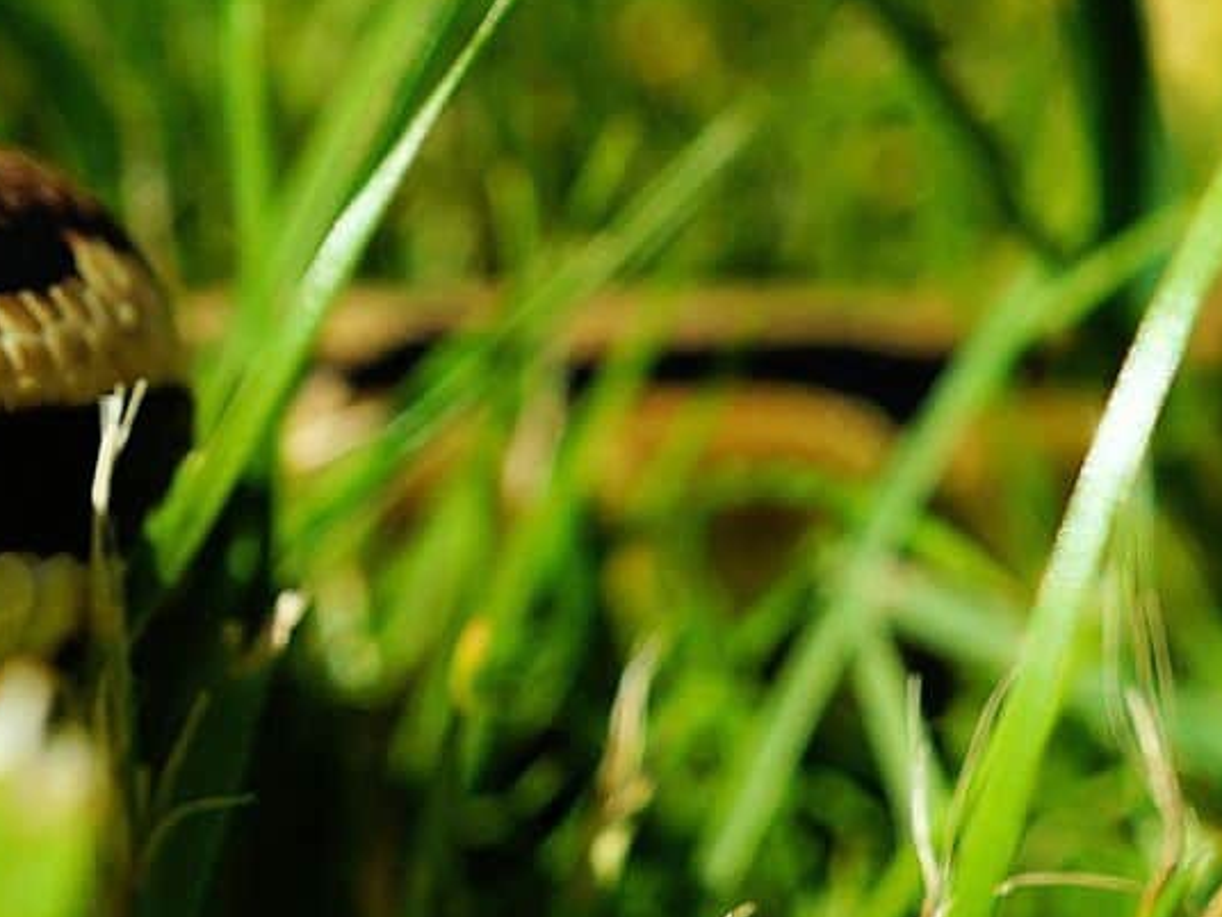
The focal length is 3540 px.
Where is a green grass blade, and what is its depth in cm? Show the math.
Location: (878, 541)
Edges: (701, 870), (1161, 220)
Size in the image = √((1161 − 701)² + (870 − 220)²) = 796 px
Physical size ≈ 4.0 cm
Distance from the camera = focal length × physical size ÷ size in the image = 3540 × 4.0 ÷ 796 = 17.8 cm
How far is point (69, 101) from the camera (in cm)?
23.1
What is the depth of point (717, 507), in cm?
21.6
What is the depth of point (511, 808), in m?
0.189
